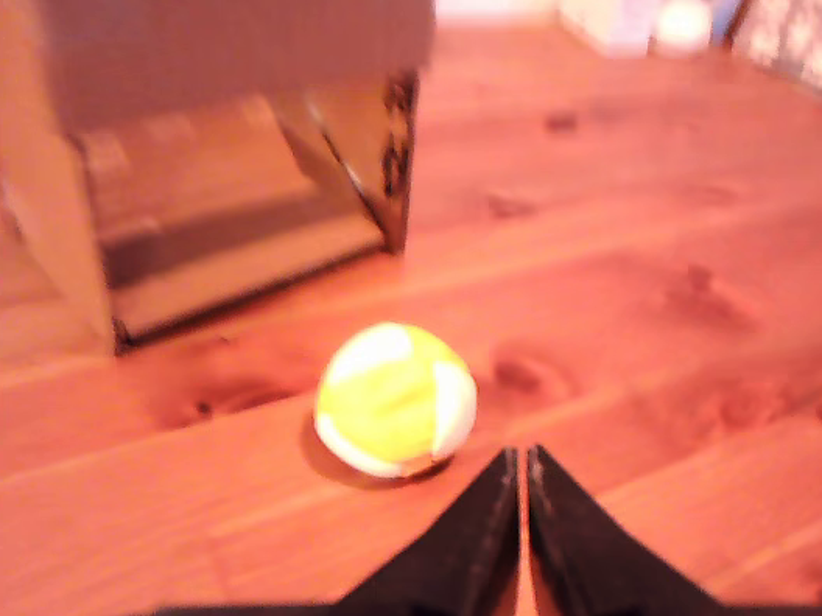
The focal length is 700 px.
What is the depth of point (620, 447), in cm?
30.5
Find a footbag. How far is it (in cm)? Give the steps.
Location: (396, 399)
Endpoints: (328, 362), (463, 443)
Size in pixels = √((463 - 328)² + (443 - 362)²) = 157 px
Actual size ≈ 5.9 cm
Distance from the camera = focal length × actual size / size in pixels = 700 × 5.9 / 157 = 26.3 cm
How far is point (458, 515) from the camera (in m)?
0.100
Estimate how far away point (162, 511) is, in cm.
25.0
